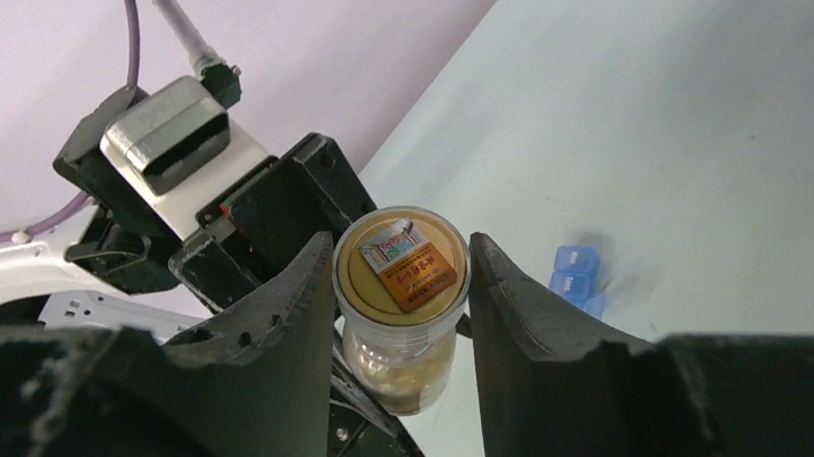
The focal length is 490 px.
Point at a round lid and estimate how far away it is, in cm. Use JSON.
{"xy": [359, 287], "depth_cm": 13.3}
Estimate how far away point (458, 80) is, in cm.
83.5
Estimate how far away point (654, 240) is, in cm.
47.9
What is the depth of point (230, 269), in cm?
21.4
